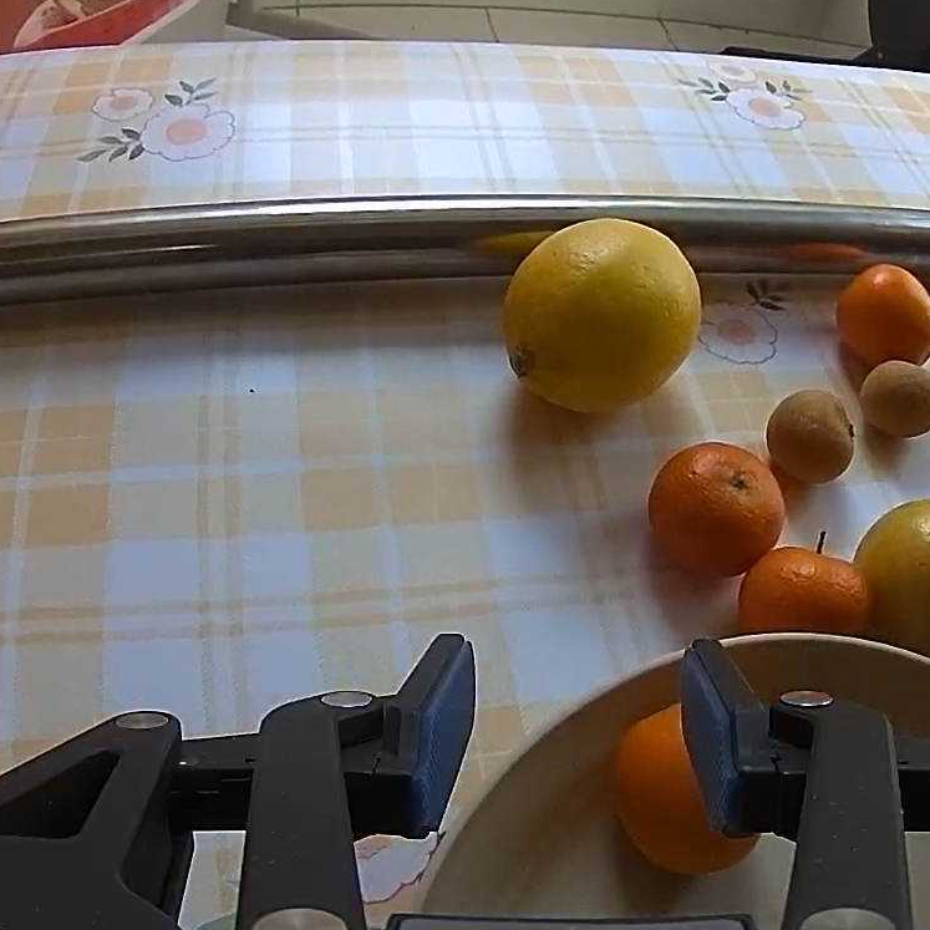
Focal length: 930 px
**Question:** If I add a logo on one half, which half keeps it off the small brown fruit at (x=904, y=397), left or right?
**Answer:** left

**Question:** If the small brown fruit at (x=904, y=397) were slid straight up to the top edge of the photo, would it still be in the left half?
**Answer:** no

